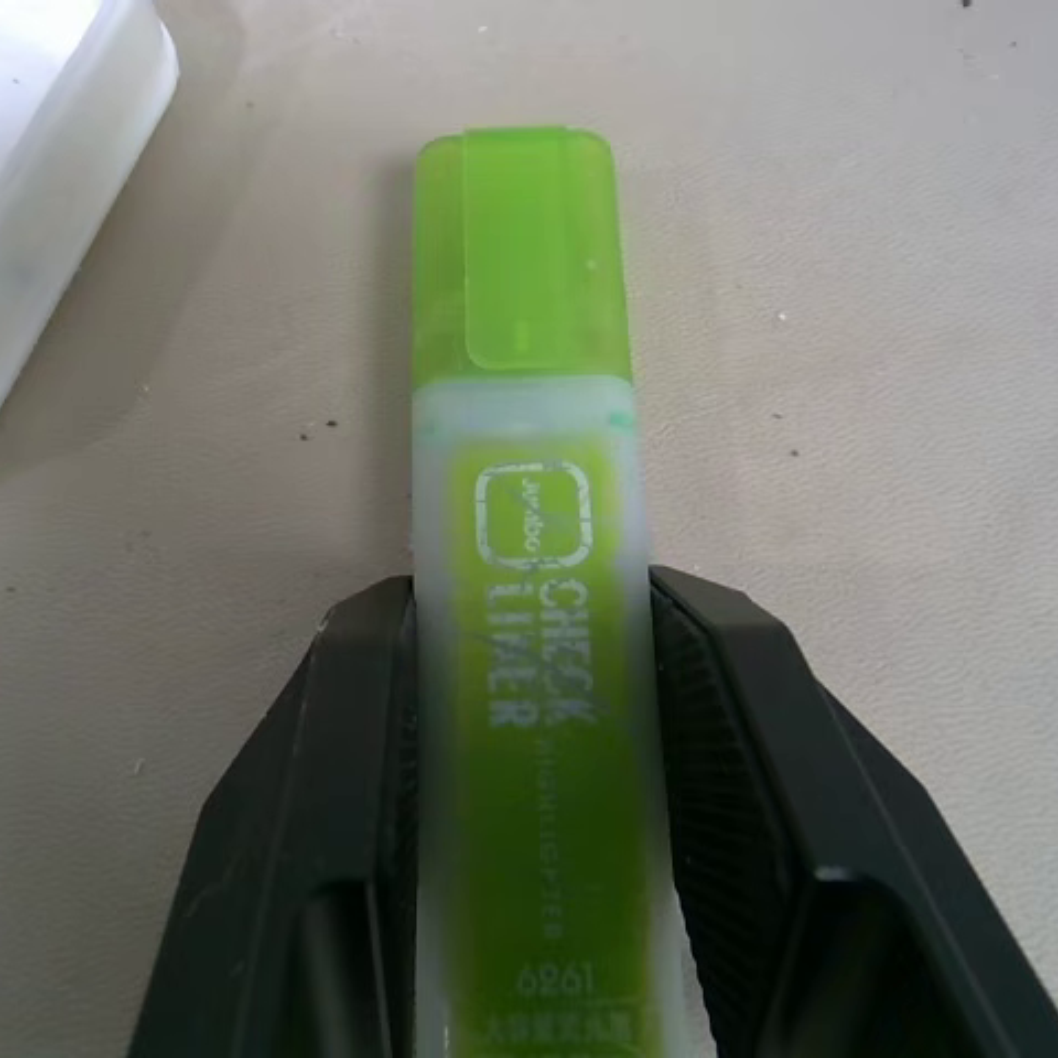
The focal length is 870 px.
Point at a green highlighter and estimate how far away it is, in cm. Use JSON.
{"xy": [536, 640], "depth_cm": 8.3}
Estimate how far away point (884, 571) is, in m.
0.106
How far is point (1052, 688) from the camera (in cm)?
10.1
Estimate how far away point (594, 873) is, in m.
0.077
